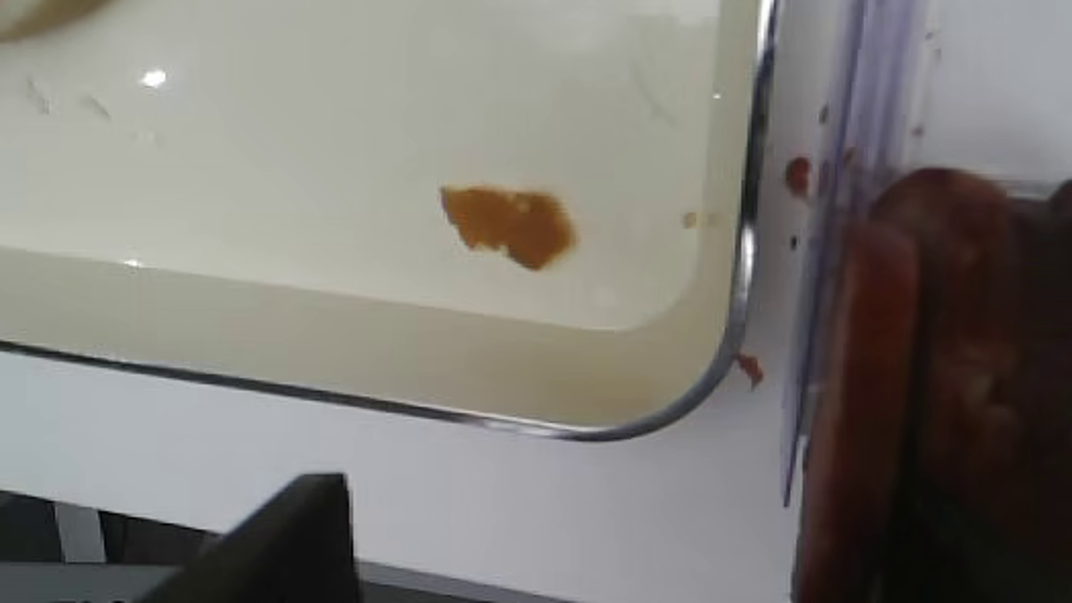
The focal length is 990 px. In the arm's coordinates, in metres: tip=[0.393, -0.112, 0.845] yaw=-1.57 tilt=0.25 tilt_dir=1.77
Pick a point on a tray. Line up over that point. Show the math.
Tray: pixel (376, 15)
Where the gripper would land: (701, 326)
Error right in the image ≈ -0.063 m
Error up in the image ≈ 0.048 m
Image right, in the arm's axes = (cos(yaw), sin(yaw)) = (cos(-1.57), sin(-1.57)) = (0.001, -1.000)
Image up, in the arm's axes = (-sin(yaw), cos(yaw)) = (1.000, 0.001)
Move = error right * image right + error up * image up = -0.063 * (0.001, -1.000) + 0.048 * (1.000, 0.001) = (0.048, 0.063) m
Goal = tip + move = (0.393, -0.112) + (0.048, 0.063) = (0.441, -0.049) m
Distance to move = sqrt(0.048^2 + 0.063^2) = 0.079 m
Already lined up (within 0.02 m)? 0.079 >= 0.02, so no
